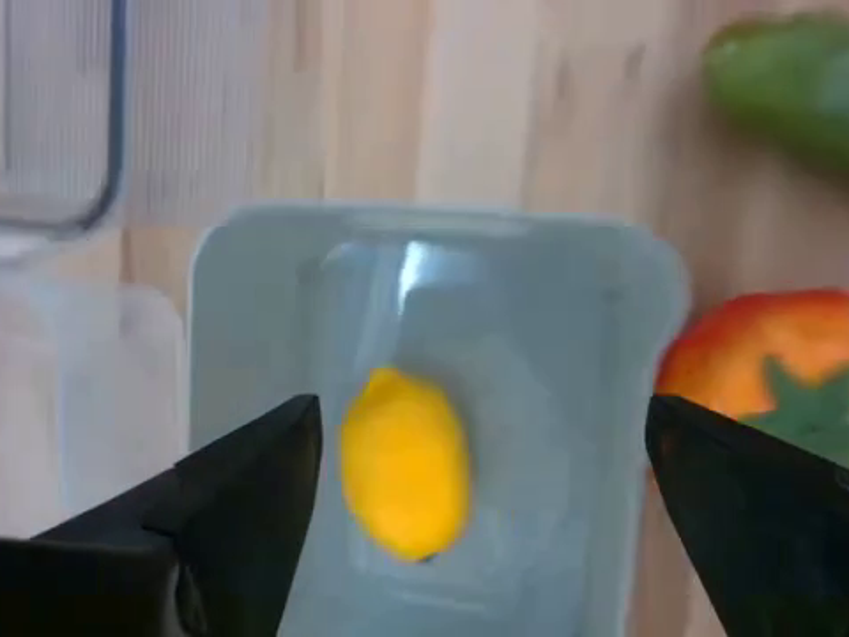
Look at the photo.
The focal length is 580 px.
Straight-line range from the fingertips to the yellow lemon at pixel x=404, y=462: 10 cm.
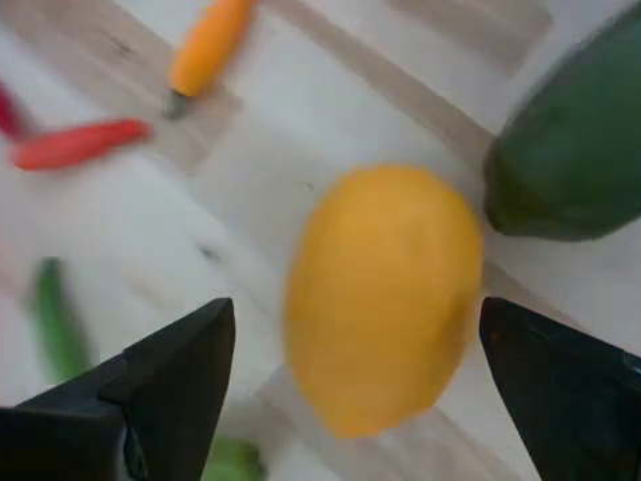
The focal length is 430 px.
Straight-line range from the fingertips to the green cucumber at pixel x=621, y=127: 8 cm.
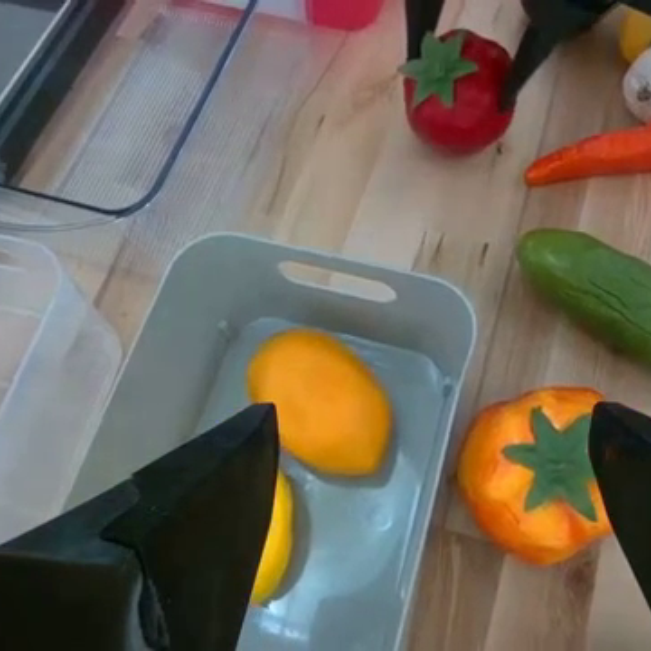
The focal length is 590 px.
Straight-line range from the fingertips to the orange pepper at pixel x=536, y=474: 15 cm.
